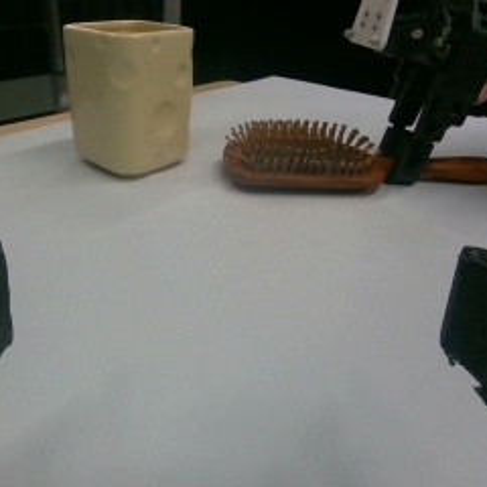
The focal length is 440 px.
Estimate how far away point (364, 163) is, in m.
0.35
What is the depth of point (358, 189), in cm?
36.1
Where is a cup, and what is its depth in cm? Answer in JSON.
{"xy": [130, 96], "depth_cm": 32.5}
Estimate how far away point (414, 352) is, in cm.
20.6
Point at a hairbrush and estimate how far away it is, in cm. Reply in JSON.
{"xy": [303, 157], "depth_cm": 35.1}
